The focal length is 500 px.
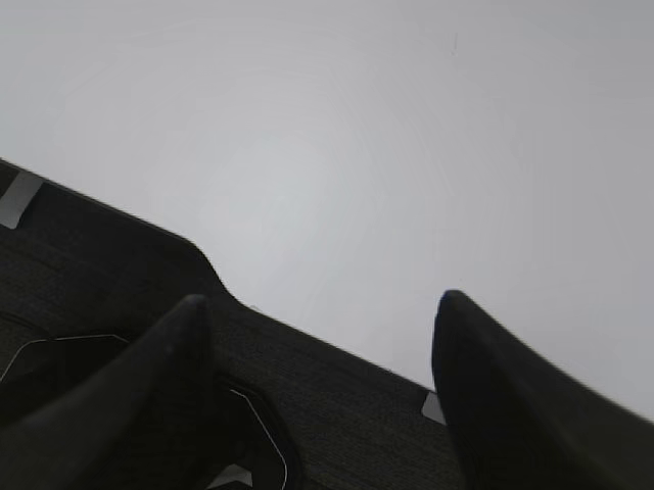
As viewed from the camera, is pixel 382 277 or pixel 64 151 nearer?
pixel 382 277

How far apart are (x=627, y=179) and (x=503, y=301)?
0.395 feet

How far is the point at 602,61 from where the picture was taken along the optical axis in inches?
14.15

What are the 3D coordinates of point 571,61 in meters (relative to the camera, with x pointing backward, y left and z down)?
(-0.360, -0.172, -0.117)

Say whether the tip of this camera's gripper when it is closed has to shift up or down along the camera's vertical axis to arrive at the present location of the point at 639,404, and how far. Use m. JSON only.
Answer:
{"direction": "down", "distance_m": 0.076}

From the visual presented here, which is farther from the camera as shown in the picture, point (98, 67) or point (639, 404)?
point (98, 67)

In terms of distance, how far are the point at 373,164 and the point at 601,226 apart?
149mm

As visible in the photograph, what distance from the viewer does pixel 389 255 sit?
316 millimetres

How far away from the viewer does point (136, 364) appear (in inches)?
3.40

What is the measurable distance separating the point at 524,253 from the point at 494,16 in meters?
0.181

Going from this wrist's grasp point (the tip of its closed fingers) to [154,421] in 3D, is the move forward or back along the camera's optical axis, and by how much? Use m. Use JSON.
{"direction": "back", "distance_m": 0.037}

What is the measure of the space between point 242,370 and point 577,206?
79.5cm

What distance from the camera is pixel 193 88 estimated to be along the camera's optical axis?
355 mm

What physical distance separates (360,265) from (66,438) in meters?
0.254

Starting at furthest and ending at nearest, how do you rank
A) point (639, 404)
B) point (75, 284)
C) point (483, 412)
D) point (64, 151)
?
point (75, 284), point (64, 151), point (639, 404), point (483, 412)

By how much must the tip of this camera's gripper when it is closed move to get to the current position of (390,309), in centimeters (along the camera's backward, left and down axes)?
(-18.4, -3.9, 2.6)

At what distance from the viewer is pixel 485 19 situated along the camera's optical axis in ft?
1.219

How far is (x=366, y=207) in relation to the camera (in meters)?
0.326

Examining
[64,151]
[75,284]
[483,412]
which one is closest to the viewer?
[483,412]

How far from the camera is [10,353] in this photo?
100.1 cm

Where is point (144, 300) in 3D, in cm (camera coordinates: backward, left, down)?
(-101.9, 37.4, 15.2)

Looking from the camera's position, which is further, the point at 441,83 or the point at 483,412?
the point at 441,83

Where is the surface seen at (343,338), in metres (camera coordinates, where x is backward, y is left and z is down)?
(-0.300, -0.009, 0.067)

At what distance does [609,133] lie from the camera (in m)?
0.341

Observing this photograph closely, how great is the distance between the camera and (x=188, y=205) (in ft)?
1.076

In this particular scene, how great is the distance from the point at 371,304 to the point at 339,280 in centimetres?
2.5

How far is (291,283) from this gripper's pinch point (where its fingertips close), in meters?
0.191
